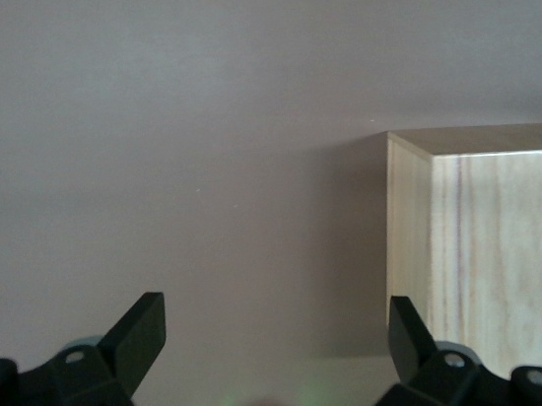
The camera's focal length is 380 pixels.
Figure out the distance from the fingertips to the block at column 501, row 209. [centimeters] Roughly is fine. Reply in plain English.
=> Right now, the block at column 501, row 209 is 33cm from the gripper tips.
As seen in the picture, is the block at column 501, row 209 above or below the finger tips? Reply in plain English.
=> In the picture, the block at column 501, row 209 is above the finger tips.
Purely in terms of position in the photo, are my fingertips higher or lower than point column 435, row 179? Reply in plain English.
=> In the photo, the fingertips appear lower than point column 435, row 179.
